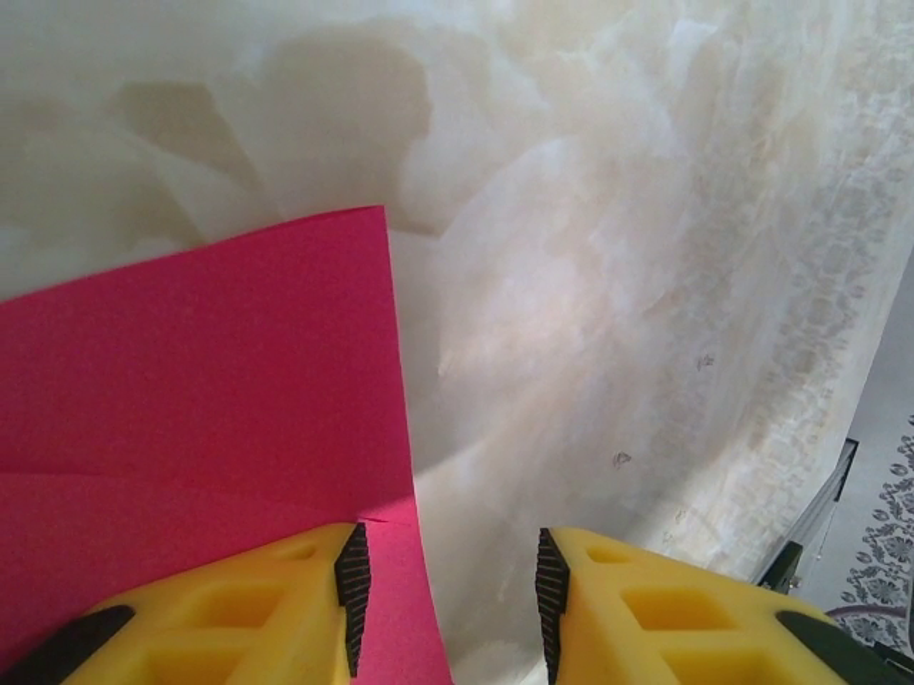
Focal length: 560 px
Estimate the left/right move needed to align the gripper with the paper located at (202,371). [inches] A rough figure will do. left: 1
